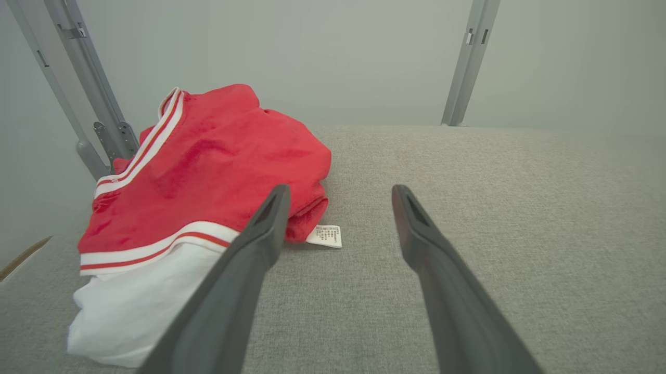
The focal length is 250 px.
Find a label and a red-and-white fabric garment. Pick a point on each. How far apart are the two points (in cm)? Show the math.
Label: pixel (324, 235), depth ≈ 22.7 cm
Red-and-white fabric garment: pixel (225, 148), depth ≈ 22.1 cm
Gap in the image plane ≈ 11.6 cm
Depth gap = 22.7 − 22.1 = 0.6 cm
Total distance = √(gap in the image plane² + depth gap²) = √(11.6² + 0.6²) = 11.6 cm
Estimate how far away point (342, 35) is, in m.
0.64
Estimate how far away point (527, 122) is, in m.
0.78
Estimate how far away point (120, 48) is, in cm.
63.4
